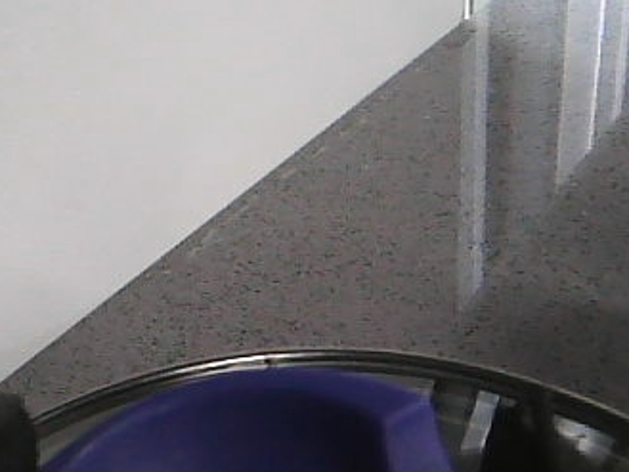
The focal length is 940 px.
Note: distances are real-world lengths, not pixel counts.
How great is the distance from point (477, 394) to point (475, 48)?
512mm

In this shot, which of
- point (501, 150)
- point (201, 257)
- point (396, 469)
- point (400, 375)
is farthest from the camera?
point (501, 150)

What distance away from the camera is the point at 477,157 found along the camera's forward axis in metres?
0.543

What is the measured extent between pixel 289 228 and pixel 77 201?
0.391 feet

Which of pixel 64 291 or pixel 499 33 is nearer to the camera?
pixel 64 291

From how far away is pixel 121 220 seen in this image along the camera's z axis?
454 millimetres

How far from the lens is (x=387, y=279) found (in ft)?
1.500

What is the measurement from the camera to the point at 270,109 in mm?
537

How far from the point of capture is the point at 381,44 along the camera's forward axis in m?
0.625

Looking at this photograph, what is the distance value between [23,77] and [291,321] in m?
0.160

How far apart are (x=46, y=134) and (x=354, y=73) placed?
259 millimetres

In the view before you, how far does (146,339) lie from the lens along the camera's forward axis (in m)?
0.430

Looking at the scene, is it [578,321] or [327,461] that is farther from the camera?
[578,321]

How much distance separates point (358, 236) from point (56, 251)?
15.4 centimetres

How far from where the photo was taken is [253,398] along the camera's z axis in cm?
11.1

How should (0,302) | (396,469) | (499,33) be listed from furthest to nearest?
(499,33), (0,302), (396,469)

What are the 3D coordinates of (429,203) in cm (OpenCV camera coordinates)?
(6.1, -1.8, 50.8)

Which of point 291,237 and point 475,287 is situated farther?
point 291,237

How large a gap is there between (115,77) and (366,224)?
153 mm

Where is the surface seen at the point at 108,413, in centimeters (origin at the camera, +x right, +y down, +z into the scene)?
(-4.1, 3.5, 18.5)

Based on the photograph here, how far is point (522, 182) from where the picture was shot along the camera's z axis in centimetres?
52.0

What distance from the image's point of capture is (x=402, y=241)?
48.1 centimetres

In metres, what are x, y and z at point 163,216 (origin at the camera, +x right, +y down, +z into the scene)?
(-0.078, -0.010, 0.480)
